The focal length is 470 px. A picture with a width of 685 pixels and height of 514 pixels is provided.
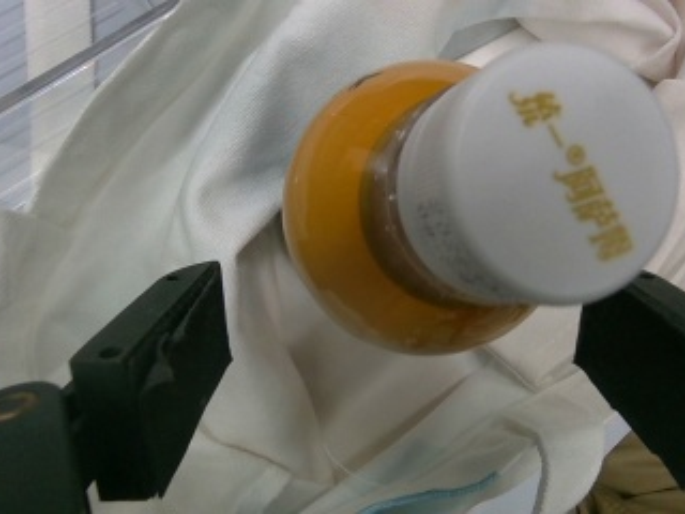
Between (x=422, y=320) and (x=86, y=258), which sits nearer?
(x=422, y=320)

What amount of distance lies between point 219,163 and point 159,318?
0.079 metres

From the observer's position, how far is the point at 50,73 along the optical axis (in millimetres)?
192

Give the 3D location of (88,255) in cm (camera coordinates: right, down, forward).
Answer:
(-9.1, 0.0, 16.9)

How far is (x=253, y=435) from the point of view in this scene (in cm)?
15.9

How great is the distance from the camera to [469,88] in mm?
44

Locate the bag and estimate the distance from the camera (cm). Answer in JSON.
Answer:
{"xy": [170, 159], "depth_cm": 17.7}

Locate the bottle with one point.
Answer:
[407,268]

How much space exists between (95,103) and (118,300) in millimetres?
80

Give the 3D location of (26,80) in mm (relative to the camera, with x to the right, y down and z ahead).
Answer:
(-127, -71, 190)

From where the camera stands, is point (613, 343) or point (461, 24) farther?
point (461, 24)

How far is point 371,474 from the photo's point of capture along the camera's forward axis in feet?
0.544

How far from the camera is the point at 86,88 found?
19.4 centimetres

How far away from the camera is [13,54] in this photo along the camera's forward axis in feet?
0.621

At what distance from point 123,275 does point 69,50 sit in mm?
97

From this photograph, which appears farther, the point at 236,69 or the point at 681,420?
the point at 236,69

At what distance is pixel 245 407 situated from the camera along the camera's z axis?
6.05 inches

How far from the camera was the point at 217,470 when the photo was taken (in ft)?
0.519

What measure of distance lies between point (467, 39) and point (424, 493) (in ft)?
0.652
